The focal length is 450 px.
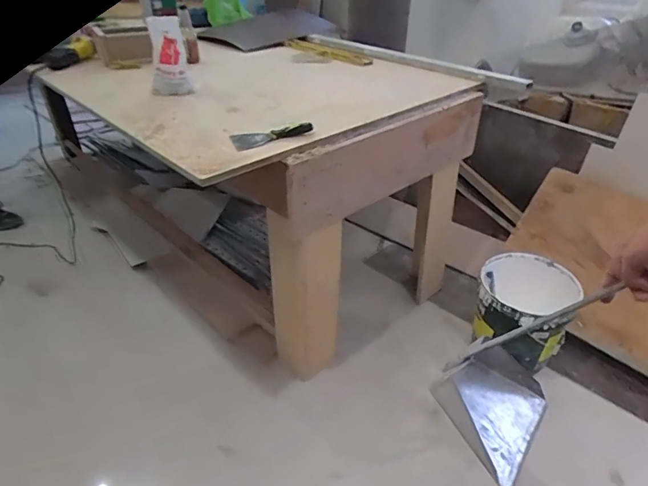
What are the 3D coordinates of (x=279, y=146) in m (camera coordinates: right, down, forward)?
(-0.102, -0.220, 1.033)

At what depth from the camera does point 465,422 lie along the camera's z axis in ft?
2.543

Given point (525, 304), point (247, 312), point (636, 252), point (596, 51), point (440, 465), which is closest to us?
point (636, 252)

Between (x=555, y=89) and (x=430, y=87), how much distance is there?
2.619 ft

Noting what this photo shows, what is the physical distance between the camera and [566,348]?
1.585 meters

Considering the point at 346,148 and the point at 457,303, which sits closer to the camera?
the point at 346,148

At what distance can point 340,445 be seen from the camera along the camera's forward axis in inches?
54.03

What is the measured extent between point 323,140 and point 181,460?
96.6 cm

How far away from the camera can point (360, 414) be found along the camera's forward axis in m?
1.422

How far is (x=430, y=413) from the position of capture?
1.407 m

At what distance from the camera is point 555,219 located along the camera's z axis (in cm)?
175.4

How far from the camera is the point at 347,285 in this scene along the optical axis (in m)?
1.838

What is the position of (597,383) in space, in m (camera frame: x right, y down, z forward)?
(0.903, 0.464, 1.501)

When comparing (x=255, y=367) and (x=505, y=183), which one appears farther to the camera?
(x=505, y=183)

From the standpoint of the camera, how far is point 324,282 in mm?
1387

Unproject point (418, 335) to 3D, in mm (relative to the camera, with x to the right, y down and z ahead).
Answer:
(354, 344, 1695)

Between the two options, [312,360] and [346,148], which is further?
[312,360]

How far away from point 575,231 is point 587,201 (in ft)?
0.434

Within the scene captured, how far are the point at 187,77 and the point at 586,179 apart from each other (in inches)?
58.90

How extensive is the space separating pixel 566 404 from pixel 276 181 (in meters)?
1.144

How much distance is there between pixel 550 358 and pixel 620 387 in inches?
8.90

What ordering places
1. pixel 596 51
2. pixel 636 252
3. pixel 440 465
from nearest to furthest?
pixel 636 252 → pixel 440 465 → pixel 596 51

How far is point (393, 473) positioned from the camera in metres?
1.305
